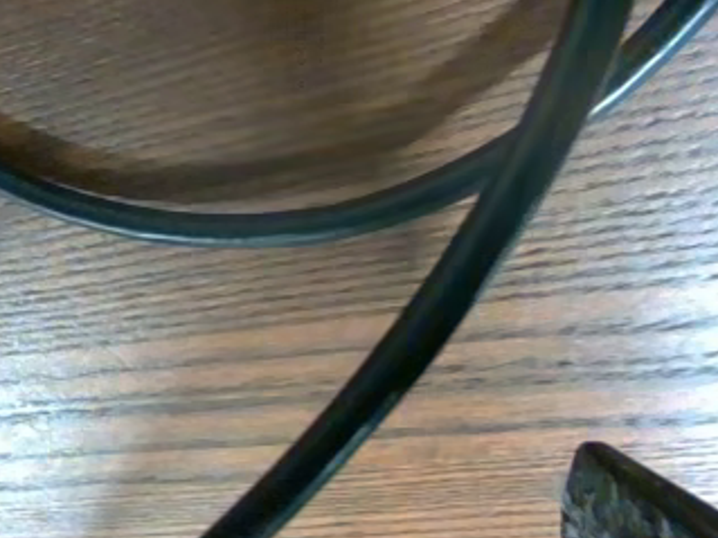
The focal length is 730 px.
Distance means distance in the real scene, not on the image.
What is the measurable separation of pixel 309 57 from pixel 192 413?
7.7 centimetres

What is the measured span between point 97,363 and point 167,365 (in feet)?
0.05

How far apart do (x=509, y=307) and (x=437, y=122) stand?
35 mm

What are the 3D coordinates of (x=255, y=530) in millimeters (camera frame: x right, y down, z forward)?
(-16, 40, 112)

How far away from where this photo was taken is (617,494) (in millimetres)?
90

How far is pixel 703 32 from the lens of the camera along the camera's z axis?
4.15 inches

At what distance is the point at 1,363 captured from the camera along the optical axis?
148mm

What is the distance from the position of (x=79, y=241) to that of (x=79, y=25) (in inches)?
1.60

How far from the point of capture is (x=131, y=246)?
0.13 m

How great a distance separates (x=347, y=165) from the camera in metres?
0.12

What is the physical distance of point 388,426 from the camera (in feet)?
0.48

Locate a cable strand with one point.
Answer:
(442,316)

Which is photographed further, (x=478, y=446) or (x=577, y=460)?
(x=478, y=446)

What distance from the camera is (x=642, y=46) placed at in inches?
4.11

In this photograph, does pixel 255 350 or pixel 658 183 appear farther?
pixel 255 350

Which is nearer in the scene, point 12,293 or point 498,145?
point 498,145

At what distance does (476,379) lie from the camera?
138 mm

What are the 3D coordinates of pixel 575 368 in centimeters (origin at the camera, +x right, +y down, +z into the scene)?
(3.7, 1.7, 13.4)
